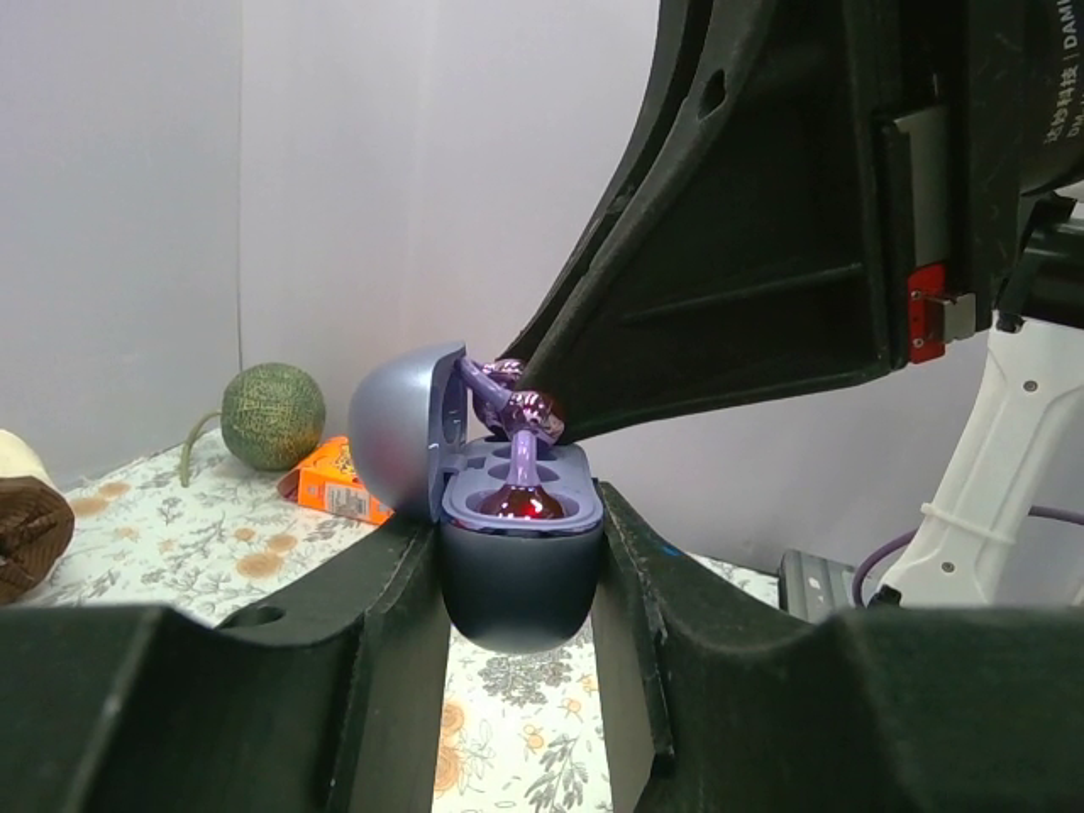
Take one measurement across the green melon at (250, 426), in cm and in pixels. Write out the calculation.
True size ≈ 10.7 cm
Opposite edges: (242, 372), (257, 467)
Size in the image = √((257 − 242)² + (467 − 372)²) = 96 px
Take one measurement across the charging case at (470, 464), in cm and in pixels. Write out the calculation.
True size ≈ 5.3 cm
Opposite edges: (401, 357), (578, 630)
Size in the image = √((578 − 401)² + (630 − 357)²) = 325 px
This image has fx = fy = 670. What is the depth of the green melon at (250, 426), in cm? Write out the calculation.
Distance from the camera = focal length × true size / size in the image = 670 × 10.7 / 96 = 74.7 cm
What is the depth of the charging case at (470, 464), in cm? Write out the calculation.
Distance from the camera = focal length × true size / size in the image = 670 × 5.3 / 325 = 10.9 cm
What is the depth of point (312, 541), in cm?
65.4
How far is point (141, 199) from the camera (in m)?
0.703
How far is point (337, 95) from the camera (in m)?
0.751
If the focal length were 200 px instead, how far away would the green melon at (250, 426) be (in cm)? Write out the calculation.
Distance from the camera = focal length × true size / size in the image = 200 × 10.7 / 96 = 22.3 cm
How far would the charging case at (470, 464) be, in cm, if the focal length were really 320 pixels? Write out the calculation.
Distance from the camera = focal length × true size / size in the image = 320 × 5.3 / 325 = 5.2 cm
